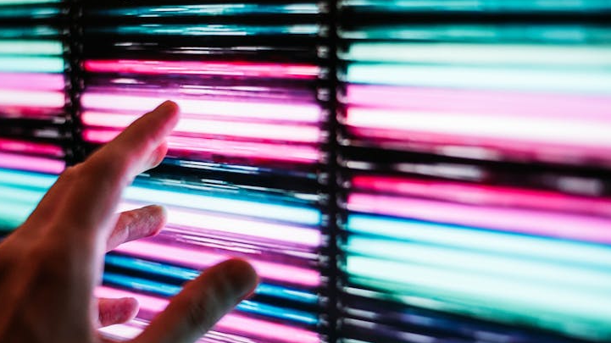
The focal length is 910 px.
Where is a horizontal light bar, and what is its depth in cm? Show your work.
Location: (205, 68)
Edge pixels: (85, 64), (318, 71)
Span in the image = sqrt((318 - 85)**2 + (71 - 64)**2) = 233 px
True span ~ 19.8 cm
Distance from the camera = focal length * true span / span in the image = 910 * 19.8 / 233 = 77.3 cm
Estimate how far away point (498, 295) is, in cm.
67.8
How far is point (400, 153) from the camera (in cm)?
70.5
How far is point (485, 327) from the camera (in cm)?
68.7
